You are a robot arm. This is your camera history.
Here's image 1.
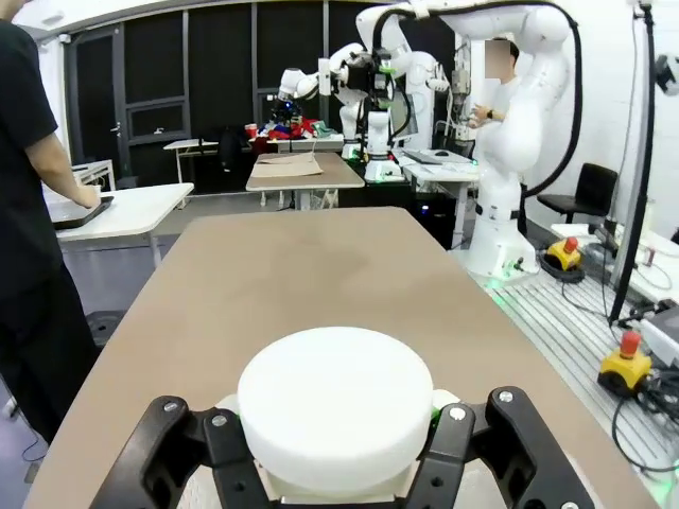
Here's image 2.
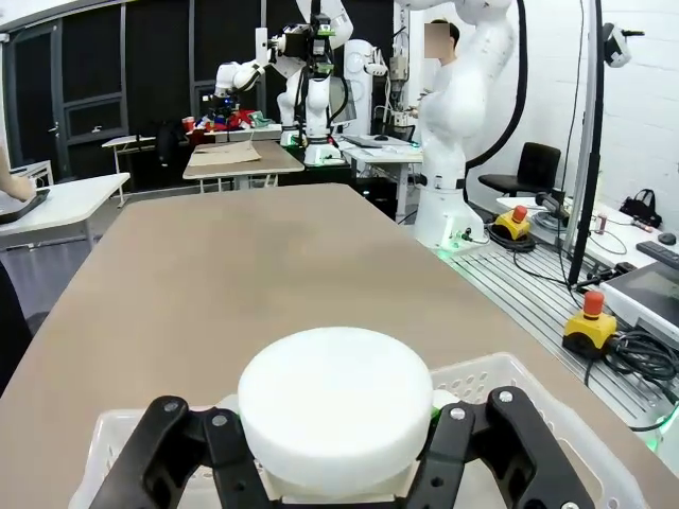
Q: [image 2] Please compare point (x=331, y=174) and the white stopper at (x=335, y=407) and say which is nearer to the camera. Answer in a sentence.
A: Depth-wise, of point (x=331, y=174) and the white stopper at (x=335, y=407), the nearer is the white stopper at (x=335, y=407).
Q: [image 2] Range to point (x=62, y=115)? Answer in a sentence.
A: The distance from the camera to point (x=62, y=115) is 3.60 m.
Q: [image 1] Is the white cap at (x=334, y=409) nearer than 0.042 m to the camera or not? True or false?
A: false
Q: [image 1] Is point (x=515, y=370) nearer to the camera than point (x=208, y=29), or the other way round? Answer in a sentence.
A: Of point (x=208, y=29) and point (x=515, y=370), the lower depth value goes to point (x=515, y=370).
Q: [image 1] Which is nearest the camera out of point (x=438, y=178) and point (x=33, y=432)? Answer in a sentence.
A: Comparing how far point (x=438, y=178) and point (x=33, y=432) are from the camera, the nearer is point (x=33, y=432).
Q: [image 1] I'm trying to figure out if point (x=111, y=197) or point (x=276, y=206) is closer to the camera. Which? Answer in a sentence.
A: Comparing point (x=111, y=197) and point (x=276, y=206), the smaller distance from the camera belongs to point (x=111, y=197).
